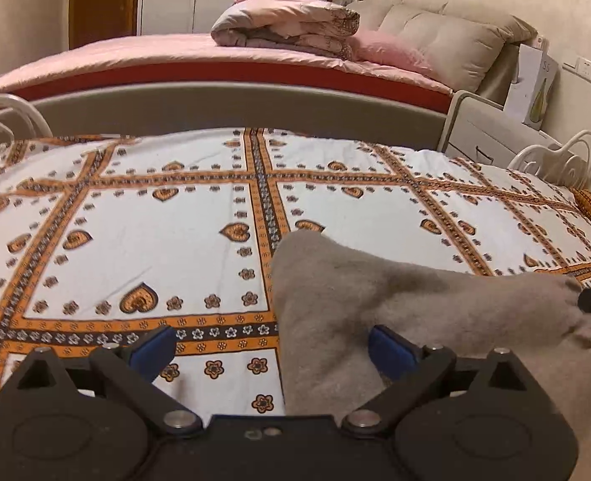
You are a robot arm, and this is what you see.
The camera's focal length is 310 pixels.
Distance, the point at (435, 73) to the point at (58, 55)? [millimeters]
Going straight from the point at (435, 73) to the point at (58, 55) covers 1826 mm.
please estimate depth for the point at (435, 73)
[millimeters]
Measured from the camera, the point at (435, 73) is 1136 mm away.
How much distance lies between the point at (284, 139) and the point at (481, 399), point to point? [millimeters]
A straight line from the point at (284, 139) to the point at (481, 399) would be 440 mm long.
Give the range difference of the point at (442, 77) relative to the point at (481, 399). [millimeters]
Taking the point at (481, 399) as the reference, the point at (442, 77) is farther away by 1060 mm.
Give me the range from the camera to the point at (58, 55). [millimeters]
The camera is separated from the point at (58, 55) by 1038 mm.
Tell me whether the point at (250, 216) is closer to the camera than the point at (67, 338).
No
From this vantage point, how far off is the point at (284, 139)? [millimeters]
Seen from the camera, the point at (284, 139) lies at a depth of 451 mm.
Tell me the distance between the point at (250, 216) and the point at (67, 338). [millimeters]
The real-world distance between the point at (250, 216) and the point at (67, 338) is approximately 189 mm.
